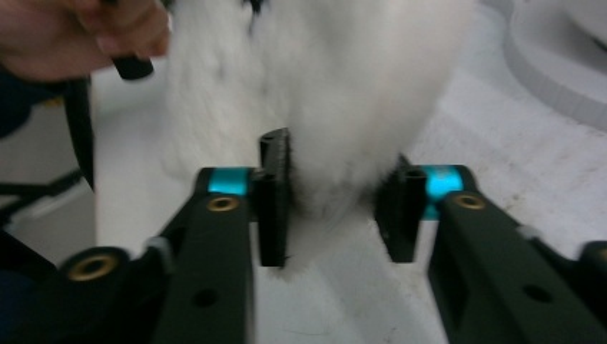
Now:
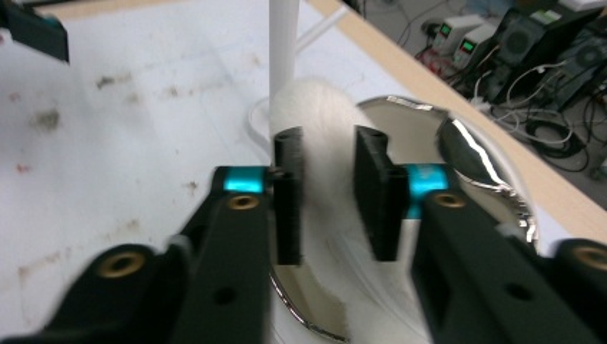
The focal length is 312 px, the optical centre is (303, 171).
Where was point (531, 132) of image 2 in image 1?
out of view
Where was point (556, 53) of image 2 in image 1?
out of view
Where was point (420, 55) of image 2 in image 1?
out of view
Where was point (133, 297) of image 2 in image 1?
on the gripper
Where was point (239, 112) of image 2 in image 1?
out of view
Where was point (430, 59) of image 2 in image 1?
out of view
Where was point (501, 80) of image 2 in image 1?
out of view
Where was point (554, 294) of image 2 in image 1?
on the gripper
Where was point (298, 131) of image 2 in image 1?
moved
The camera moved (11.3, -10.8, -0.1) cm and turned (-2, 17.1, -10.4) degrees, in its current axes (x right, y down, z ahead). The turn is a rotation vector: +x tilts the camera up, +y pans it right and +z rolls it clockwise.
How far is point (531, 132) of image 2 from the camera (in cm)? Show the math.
Match in image 1: out of view, so can't triangulate
Depth ≈ 129.6 cm
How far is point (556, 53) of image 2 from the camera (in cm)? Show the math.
Match in image 1: out of view, so can't triangulate
Depth ≈ 125.6 cm
